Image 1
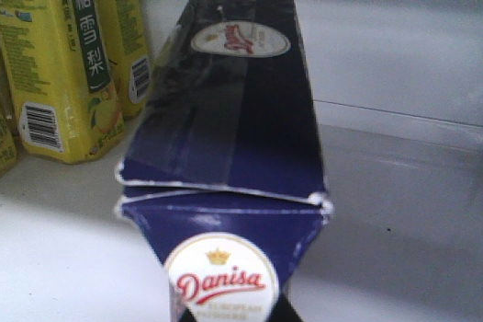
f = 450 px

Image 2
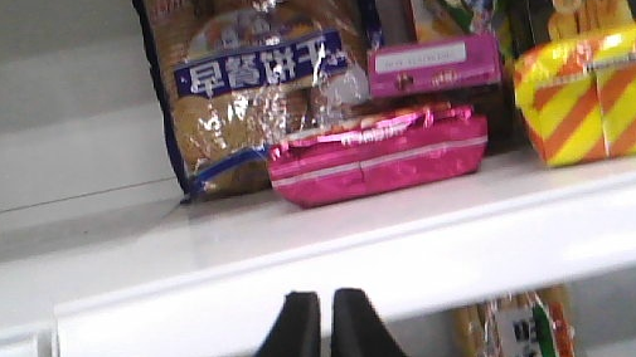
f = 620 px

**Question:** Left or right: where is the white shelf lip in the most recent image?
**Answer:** Right

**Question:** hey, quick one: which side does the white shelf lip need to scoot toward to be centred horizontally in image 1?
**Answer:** Left

